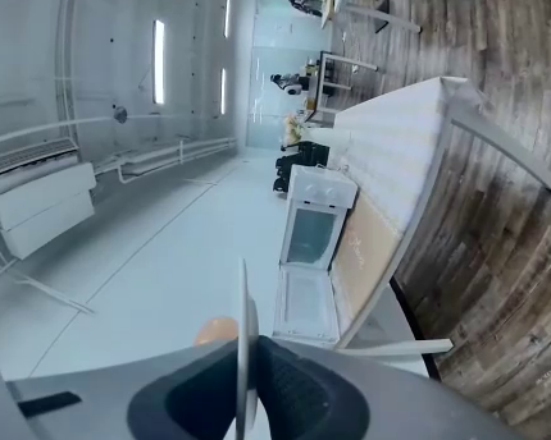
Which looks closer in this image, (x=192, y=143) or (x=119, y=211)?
(x=119, y=211)

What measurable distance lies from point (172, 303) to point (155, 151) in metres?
2.140

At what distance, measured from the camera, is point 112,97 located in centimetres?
203.6

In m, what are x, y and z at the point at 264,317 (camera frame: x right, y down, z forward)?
(-0.051, 0.526, 0.955)

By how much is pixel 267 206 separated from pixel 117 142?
2534 mm

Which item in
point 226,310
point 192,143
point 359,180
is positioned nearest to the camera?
point 359,180

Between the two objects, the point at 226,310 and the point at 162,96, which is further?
the point at 162,96

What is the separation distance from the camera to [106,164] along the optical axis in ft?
5.129

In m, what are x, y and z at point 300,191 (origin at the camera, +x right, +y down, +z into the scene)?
(0.092, -0.107, 0.719)

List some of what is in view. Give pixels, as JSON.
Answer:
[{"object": "plate", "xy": [242, 344]}, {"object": "food", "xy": [217, 331]}]

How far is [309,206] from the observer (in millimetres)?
773

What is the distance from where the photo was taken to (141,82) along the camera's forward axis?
2.550 meters

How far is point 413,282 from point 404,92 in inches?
48.93

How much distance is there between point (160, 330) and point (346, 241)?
975mm

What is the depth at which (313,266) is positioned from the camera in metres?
0.895

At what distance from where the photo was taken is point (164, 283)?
41.66 inches

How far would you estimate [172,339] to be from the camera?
2.413 ft

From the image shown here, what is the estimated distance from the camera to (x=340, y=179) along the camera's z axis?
738 millimetres
